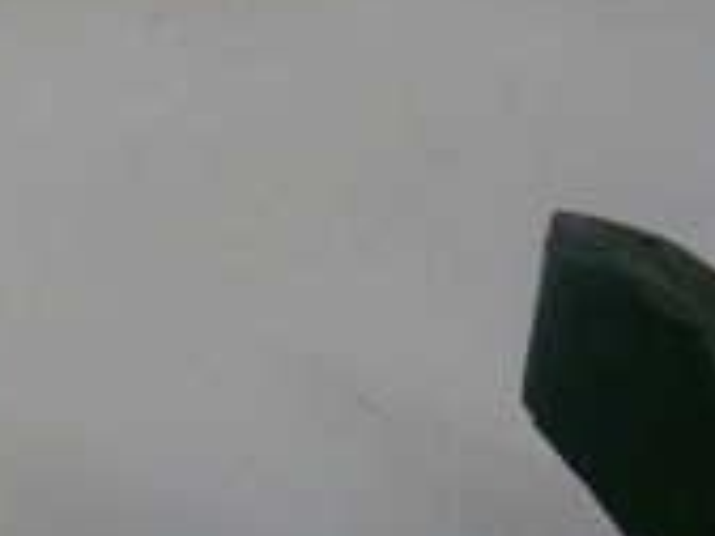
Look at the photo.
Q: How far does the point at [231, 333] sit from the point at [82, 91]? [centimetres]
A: 11
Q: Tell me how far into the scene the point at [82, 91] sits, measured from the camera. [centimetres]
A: 26
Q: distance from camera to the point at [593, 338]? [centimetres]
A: 10
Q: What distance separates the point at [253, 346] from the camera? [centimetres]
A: 19
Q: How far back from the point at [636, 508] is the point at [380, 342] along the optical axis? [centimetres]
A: 10
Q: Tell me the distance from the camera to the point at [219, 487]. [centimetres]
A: 16
